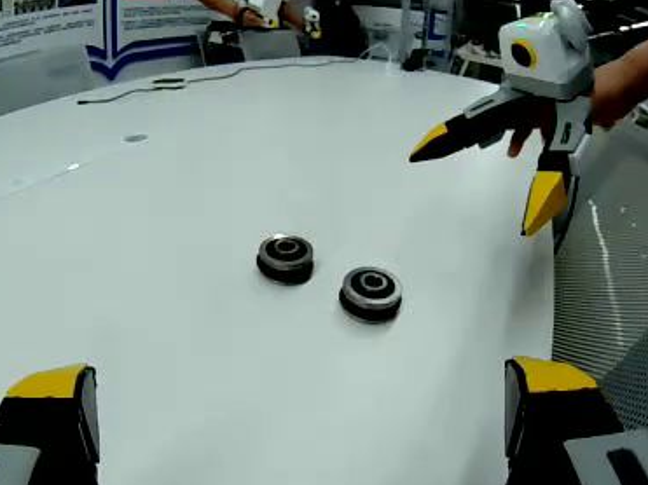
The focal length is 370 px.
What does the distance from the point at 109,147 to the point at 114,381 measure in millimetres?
434

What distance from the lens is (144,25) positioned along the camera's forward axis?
6.456 ft

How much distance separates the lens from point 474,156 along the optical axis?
0.558 meters

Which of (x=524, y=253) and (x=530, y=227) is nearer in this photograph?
(x=530, y=227)

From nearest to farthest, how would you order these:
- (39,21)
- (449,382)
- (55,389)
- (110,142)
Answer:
(55,389) < (449,382) < (110,142) < (39,21)

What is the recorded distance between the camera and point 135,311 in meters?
0.232

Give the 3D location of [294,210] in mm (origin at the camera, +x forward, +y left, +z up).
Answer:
(369, 30, 32)

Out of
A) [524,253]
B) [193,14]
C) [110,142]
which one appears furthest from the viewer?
[193,14]

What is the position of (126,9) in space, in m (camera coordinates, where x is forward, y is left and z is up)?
(1.787, 1.267, 1.482)

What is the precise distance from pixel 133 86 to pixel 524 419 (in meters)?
1.129

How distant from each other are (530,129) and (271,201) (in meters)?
0.276

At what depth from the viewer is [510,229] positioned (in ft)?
1.202

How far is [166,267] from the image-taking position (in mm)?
276

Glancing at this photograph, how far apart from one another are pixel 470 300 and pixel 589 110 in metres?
0.180

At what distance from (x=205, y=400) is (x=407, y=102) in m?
0.859

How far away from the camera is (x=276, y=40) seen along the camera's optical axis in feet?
5.316

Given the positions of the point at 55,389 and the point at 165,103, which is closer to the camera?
the point at 55,389

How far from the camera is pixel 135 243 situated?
29.8 centimetres

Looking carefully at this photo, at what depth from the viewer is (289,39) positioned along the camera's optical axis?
1.673 meters

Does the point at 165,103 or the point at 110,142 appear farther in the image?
the point at 165,103

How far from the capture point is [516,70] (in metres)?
0.260

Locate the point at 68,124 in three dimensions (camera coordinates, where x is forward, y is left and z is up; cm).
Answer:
(58.8, 51.2, 22.5)

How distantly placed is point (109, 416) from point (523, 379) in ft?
0.640
